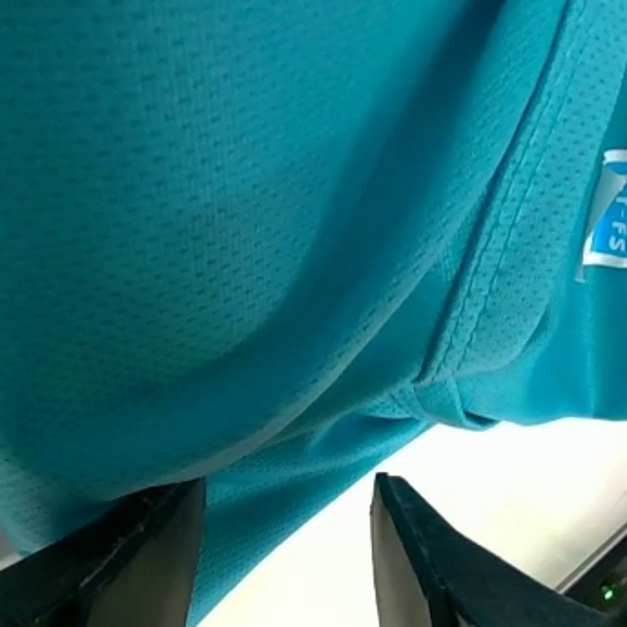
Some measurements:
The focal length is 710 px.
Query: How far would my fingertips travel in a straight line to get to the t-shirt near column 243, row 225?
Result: About 6.5 centimetres
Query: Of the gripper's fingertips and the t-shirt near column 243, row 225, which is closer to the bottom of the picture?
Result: The gripper's fingertips
